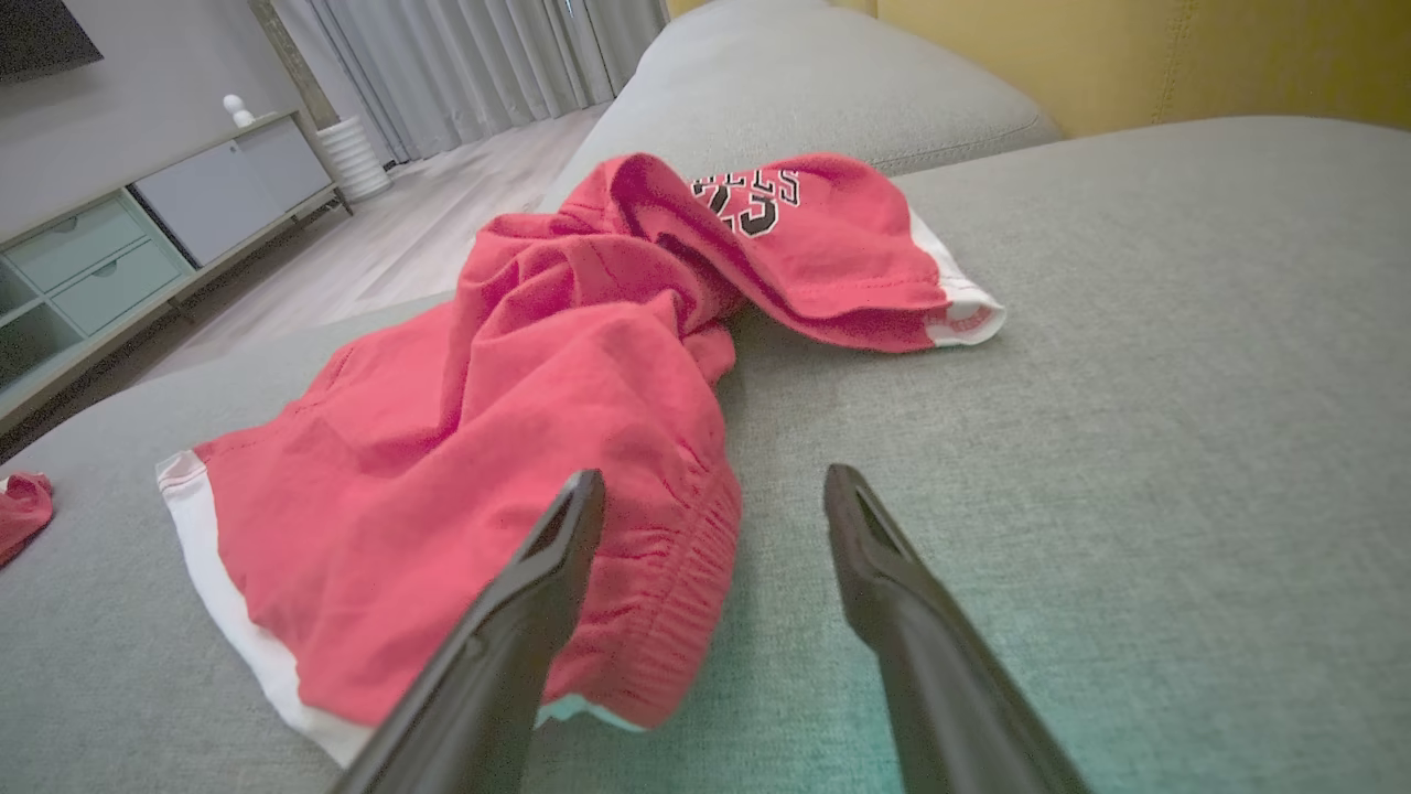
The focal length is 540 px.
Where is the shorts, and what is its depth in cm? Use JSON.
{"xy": [496, 441], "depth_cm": 12.8}
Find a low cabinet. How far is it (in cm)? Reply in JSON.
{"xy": [133, 243], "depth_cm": 166.7}
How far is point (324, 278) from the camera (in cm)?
190.9
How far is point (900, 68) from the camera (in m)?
0.613
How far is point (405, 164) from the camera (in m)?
3.355
